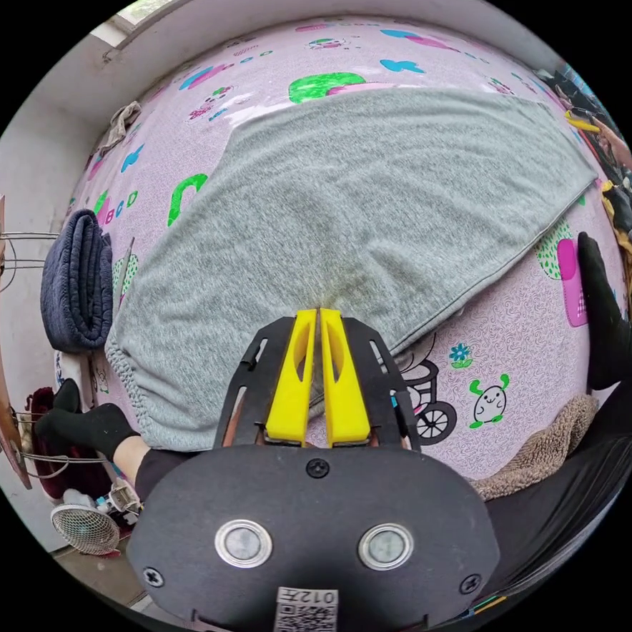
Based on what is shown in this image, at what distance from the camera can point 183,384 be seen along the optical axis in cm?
16.1

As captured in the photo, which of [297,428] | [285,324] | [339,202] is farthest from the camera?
[339,202]

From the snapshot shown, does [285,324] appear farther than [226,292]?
No

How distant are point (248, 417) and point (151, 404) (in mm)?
207

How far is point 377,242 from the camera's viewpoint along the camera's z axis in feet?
0.49

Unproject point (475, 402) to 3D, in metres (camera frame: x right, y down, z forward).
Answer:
(0.149, 0.081, 0.142)

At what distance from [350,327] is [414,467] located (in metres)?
0.07

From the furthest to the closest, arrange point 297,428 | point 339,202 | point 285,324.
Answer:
point 339,202
point 285,324
point 297,428

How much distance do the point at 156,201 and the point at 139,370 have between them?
0.824 feet

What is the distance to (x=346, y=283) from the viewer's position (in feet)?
0.49

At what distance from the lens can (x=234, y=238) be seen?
165 millimetres

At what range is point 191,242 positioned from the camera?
0.17 m

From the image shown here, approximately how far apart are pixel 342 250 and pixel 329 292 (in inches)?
1.35

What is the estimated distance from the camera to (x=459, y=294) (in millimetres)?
129

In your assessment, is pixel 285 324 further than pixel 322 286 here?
No

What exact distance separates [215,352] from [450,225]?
0.24 meters

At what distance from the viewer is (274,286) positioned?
0.16 metres

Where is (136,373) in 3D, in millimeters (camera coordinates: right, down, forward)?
(-216, 69, 176)

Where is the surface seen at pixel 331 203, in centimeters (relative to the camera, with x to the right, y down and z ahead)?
(1.3, -9.4, 15.2)

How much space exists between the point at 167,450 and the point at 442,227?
391 mm

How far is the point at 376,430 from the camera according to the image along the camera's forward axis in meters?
0.06

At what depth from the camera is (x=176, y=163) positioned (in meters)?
0.22

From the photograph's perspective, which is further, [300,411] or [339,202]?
[339,202]
